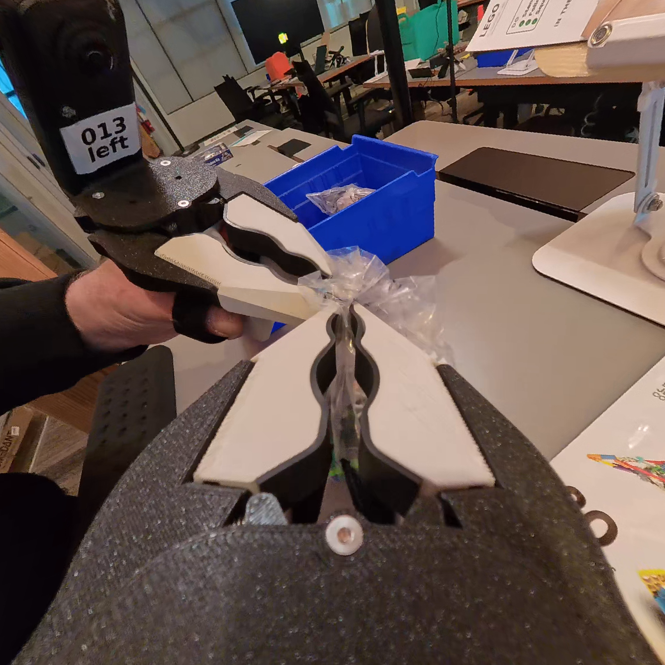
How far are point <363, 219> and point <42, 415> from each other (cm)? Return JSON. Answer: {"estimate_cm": 289.3}
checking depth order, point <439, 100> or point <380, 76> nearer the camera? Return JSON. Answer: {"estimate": "point <439, 100>"}
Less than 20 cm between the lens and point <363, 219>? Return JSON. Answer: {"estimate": false}
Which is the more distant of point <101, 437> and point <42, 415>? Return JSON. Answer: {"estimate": "point <42, 415>"}
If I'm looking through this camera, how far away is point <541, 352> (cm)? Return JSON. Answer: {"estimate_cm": 25.9}
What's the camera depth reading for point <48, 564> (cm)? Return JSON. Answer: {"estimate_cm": 25.6}
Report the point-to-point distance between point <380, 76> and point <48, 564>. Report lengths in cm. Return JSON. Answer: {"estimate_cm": 349.7}
